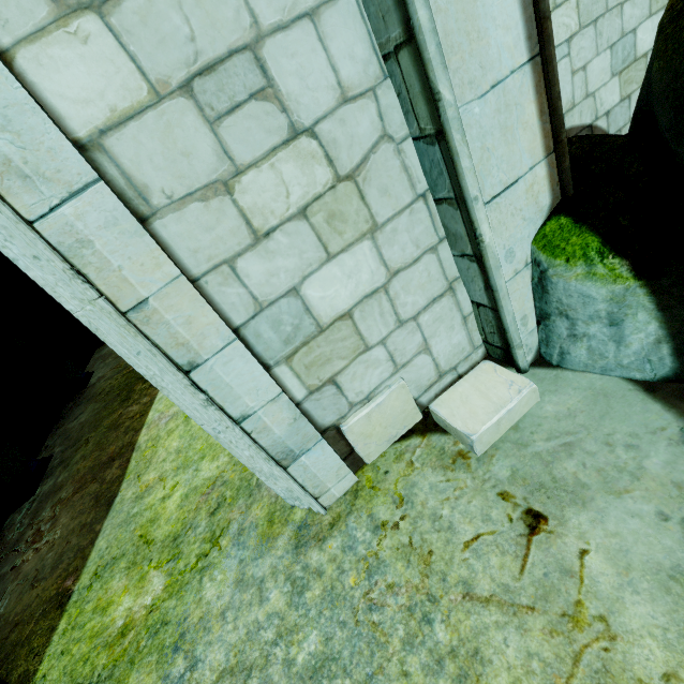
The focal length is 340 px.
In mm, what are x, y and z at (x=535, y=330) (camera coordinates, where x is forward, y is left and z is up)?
(2456, -1383, 80)

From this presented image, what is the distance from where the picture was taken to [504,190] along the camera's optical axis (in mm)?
1920

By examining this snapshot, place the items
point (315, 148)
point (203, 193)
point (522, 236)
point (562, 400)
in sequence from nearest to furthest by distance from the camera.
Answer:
point (203, 193)
point (315, 148)
point (522, 236)
point (562, 400)

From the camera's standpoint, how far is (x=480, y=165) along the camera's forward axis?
5.91 ft

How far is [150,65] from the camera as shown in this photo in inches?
54.9

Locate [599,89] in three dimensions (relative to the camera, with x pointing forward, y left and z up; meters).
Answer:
(4.14, -3.10, 3.04)

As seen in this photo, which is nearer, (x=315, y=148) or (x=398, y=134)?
(x=315, y=148)

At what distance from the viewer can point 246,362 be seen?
1906 mm

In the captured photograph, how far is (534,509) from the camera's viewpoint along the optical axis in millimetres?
1884

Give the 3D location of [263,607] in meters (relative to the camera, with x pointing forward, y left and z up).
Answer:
(2.27, 0.52, -1.75)

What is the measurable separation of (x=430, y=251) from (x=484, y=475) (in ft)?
4.83

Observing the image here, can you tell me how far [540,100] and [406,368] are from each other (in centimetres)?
173

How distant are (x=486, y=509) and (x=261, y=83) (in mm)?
2514

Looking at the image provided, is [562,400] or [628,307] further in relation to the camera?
[562,400]

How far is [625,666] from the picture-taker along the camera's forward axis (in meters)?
1.34

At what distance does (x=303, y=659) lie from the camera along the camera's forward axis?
192 centimetres

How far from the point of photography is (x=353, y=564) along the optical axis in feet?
7.11

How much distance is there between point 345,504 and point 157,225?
2148 millimetres

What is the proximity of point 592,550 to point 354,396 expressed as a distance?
4.88 ft

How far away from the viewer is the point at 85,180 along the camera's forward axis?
1365mm

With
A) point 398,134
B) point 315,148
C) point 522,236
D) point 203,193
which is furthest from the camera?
point 522,236

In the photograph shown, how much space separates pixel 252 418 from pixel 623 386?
228 cm
